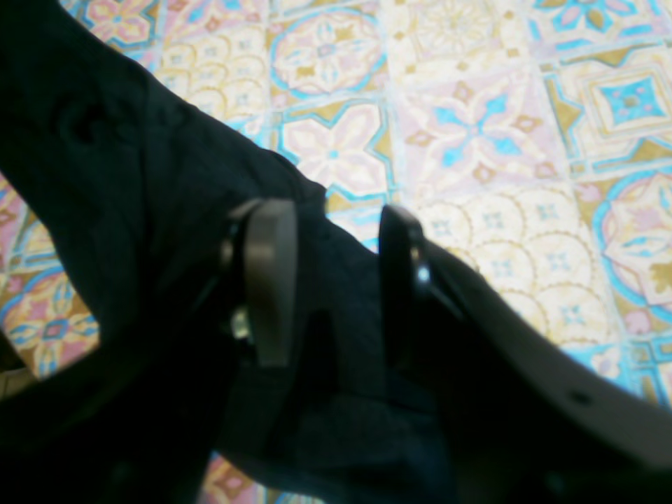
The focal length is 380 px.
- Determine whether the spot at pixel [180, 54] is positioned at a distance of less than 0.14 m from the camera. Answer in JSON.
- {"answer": false}
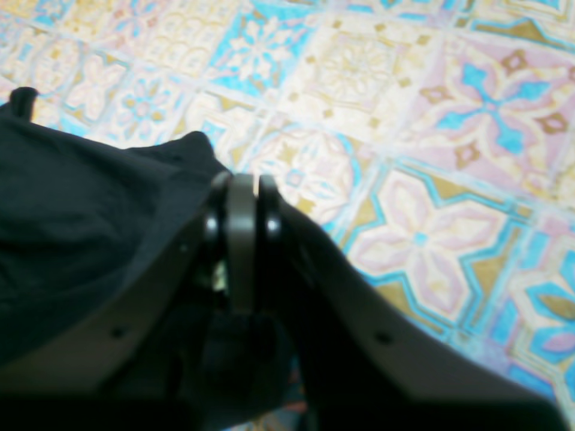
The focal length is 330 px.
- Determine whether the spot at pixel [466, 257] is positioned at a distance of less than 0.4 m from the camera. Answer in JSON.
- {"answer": true}
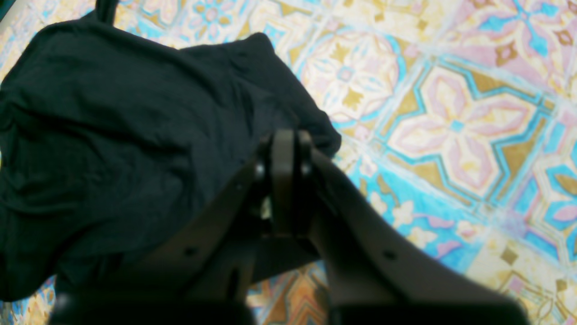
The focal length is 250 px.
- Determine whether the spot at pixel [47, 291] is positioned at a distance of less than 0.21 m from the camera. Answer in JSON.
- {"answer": false}
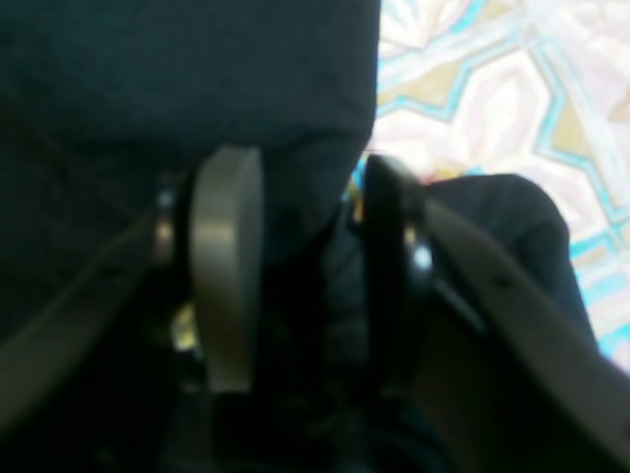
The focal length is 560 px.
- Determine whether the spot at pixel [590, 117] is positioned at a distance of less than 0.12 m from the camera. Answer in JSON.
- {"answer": false}
